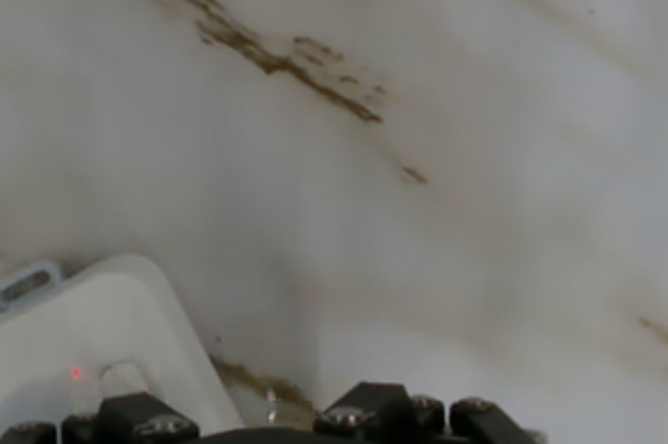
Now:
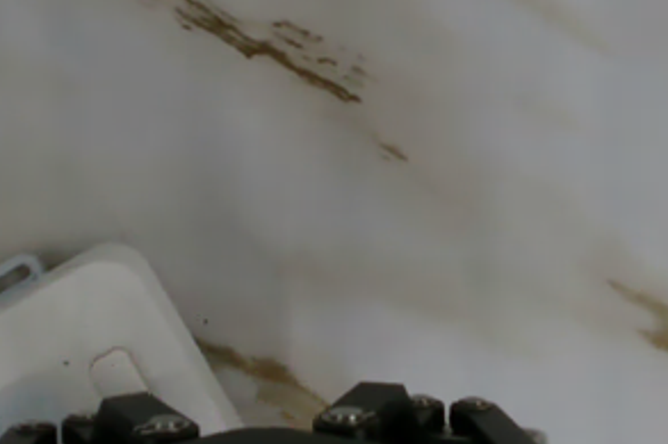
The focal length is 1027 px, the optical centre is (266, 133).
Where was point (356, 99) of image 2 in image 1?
[377, 118]
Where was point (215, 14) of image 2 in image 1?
[235, 29]
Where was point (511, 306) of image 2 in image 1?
[534, 338]
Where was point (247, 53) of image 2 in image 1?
[267, 69]
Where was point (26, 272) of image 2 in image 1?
[45, 278]
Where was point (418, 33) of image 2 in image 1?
[444, 52]
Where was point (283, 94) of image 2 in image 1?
[303, 111]
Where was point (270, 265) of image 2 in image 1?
[284, 284]
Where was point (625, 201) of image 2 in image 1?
[660, 234]
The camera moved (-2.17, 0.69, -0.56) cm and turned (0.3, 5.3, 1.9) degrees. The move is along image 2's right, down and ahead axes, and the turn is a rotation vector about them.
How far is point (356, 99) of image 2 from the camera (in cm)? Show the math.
Match in image 1: (377, 118)
Lens distortion: small
Without the rotation = (377, 118) rotated by (-0.3, -5.3, -1.9) degrees = (281, 121)
Disparity in x = 281 - 356 = -75 px
Pixels from centre = 281 - 266 = 15 px
Depth = (focal length · move right - pixels from centre · move ahead) / disparity = (1027 · (-2.17) - 15 · (-0.56)) / (-75) = (-2228.59 - (-8.4)) / (-75) = -2220.19 / (-75) = 29.6 cm
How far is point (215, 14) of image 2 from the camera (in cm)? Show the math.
Match in image 1: (235, 29)
Lens distortion: small
Without the rotation = (235, 29) rotated by (-0.3, -5.3, -1.9) degrees = (136, 36)
Disparity in x = 136 - 215 = -79 px
Pixels from centre = 136 - 266 = -130 px
Depth = (focal length · move right - pixels from centre · move ahead) / disparity = (1027 · (-2.17) - (-130) · (-0.56)) / (-79) = (-2228.59 - 72.8) / (-79) = -2301.39 / (-79) = 29.1 cm
